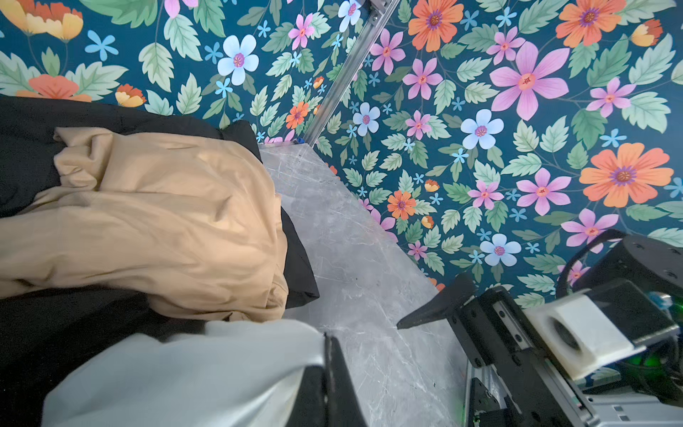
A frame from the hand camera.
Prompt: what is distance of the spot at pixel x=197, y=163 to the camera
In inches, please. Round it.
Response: 12 inches

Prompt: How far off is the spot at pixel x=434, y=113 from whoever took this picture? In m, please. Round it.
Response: 0.62 metres

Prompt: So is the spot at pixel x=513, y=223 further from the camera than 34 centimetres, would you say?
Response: yes

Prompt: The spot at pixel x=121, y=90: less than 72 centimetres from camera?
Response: yes

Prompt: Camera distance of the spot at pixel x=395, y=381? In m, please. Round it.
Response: 0.43 metres

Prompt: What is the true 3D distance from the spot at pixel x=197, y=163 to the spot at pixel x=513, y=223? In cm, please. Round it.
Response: 71 centimetres

